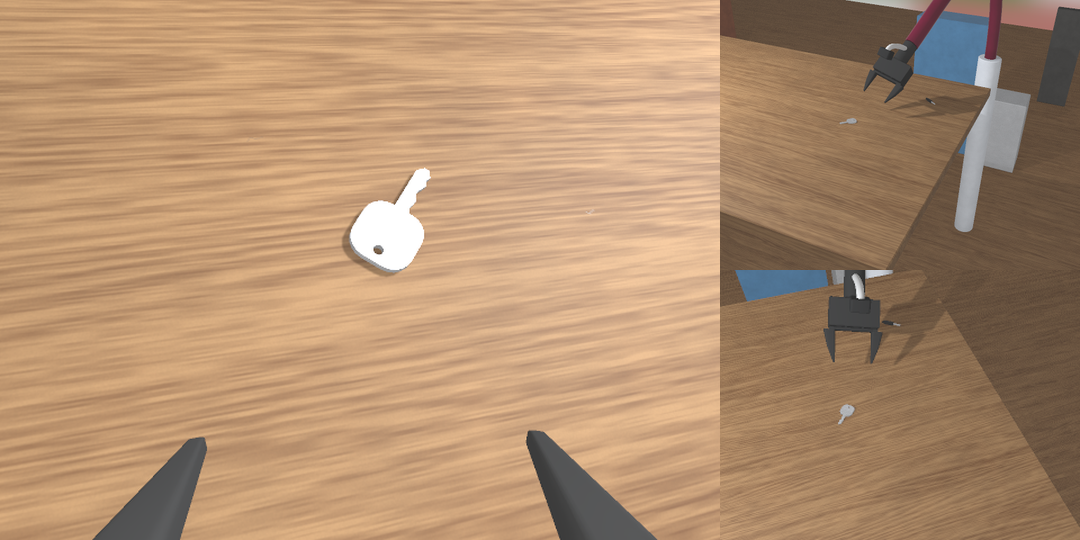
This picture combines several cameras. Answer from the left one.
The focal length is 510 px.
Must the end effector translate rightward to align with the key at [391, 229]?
yes
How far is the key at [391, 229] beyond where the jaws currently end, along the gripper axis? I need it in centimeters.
9.6
